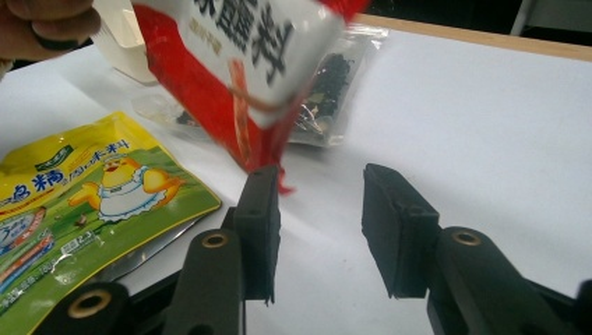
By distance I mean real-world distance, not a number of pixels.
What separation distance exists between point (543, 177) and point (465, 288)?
0.683 ft

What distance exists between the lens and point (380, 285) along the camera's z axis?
0.17 m

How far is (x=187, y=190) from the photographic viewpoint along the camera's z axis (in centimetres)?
21.9

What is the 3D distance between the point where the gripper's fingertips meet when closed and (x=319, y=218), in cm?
9.6

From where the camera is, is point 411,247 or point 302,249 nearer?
point 411,247

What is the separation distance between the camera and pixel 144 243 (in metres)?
0.18

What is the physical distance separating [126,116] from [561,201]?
1.233ft

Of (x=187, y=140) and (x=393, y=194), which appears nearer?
(x=393, y=194)

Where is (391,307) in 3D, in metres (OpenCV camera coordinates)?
(0.050, 0.074, 0.158)

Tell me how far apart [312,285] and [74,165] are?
8.78 inches

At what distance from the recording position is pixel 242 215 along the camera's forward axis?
0.233 ft

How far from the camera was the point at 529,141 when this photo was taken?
0.773 ft

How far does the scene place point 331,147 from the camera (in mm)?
255

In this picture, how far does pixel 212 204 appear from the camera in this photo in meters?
0.21

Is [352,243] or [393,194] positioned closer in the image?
[393,194]

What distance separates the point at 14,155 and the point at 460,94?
0.42m

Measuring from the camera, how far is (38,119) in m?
0.35

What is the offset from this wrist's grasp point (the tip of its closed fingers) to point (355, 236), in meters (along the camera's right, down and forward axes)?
(0.029, 0.037, 0.079)

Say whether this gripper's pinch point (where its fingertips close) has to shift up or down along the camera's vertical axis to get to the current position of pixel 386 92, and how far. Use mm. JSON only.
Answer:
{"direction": "up", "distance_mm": 82}

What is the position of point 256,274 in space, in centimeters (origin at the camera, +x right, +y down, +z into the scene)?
(-0.9, 2.5, 7.2)

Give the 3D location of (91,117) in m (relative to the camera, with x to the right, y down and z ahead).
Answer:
(-0.228, -0.055, 0.337)

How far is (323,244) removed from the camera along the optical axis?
189 millimetres

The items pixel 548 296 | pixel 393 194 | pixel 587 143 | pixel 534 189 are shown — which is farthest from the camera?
pixel 587 143

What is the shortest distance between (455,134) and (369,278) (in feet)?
0.49

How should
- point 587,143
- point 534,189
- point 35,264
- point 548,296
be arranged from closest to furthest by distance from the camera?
1. point 548,296
2. point 35,264
3. point 534,189
4. point 587,143

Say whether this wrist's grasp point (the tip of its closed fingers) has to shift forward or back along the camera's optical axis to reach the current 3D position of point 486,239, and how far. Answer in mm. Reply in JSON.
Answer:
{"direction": "back", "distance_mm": 44}

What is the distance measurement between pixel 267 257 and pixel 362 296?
11.3 centimetres
